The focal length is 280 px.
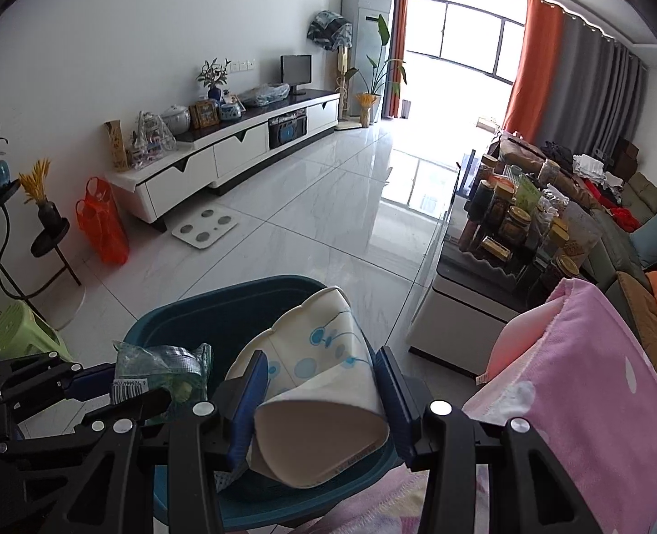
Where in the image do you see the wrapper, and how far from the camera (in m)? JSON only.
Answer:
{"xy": [158, 371], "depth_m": 0.131}

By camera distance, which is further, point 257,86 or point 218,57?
point 257,86

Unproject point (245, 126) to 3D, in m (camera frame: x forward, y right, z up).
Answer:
(1.551, -0.511, 0.894)

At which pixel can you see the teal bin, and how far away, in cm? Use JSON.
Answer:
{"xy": [168, 319], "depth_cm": 22.2}

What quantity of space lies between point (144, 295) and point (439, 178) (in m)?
2.181

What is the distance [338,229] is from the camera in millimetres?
1465

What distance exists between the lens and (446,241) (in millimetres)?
780

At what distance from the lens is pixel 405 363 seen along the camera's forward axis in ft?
2.945

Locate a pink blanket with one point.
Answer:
(590, 382)

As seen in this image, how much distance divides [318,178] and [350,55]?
5.743ft

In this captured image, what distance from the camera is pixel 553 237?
2.113 feet

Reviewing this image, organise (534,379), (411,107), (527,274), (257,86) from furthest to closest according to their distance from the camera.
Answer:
(411,107) → (257,86) → (527,274) → (534,379)

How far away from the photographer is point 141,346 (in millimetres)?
192

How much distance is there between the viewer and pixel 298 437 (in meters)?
0.084

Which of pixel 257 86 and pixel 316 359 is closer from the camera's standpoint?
pixel 316 359

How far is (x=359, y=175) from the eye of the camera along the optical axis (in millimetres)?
1947

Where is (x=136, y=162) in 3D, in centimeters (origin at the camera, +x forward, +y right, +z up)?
(110.0, -96.1, 55.2)

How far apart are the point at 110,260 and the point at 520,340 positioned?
61.94 inches

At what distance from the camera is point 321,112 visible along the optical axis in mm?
2223

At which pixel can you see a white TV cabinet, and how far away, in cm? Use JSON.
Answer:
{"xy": [236, 150], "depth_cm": 157.9}

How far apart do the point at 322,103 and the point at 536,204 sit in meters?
2.034
